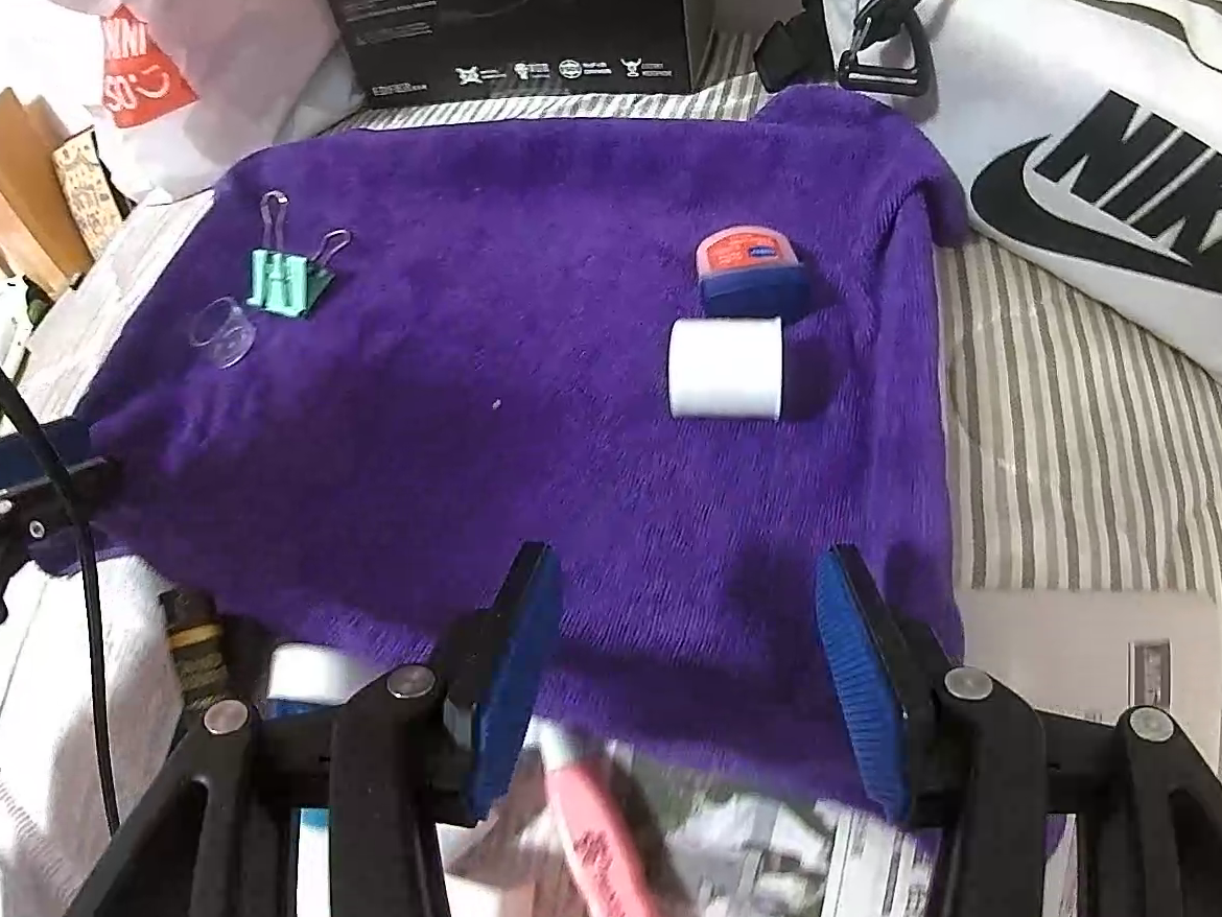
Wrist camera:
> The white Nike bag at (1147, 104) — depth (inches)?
5.5 in
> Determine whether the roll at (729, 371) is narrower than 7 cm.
Yes
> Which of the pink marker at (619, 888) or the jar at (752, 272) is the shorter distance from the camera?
The pink marker
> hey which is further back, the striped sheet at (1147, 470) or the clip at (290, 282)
The clip
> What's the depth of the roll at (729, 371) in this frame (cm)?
17.9 cm
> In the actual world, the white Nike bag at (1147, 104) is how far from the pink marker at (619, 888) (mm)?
254 mm
